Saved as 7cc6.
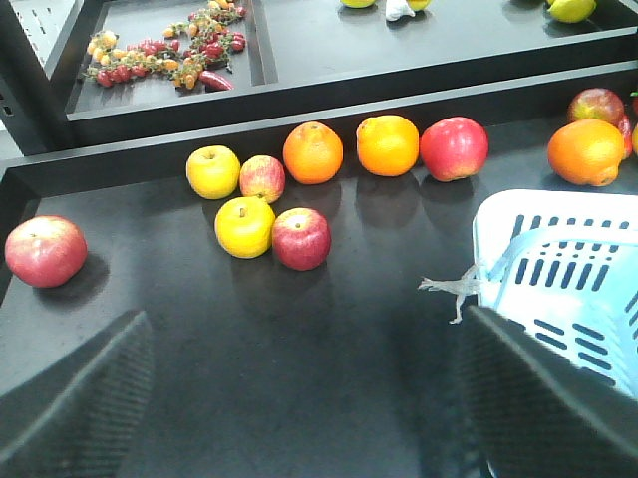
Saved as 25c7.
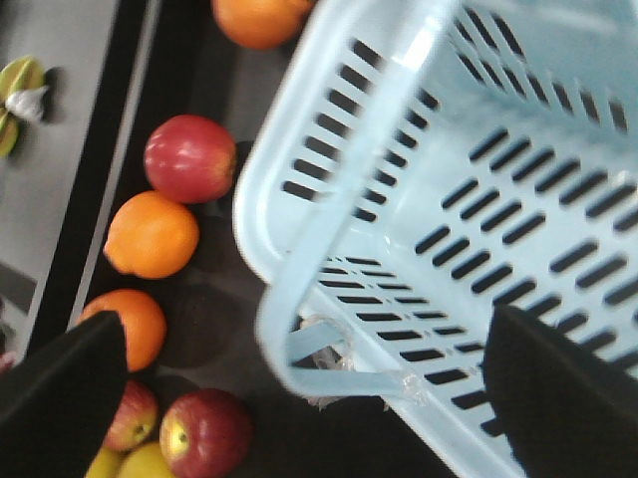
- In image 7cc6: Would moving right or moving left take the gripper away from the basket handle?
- left
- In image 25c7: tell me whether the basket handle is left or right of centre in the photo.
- right
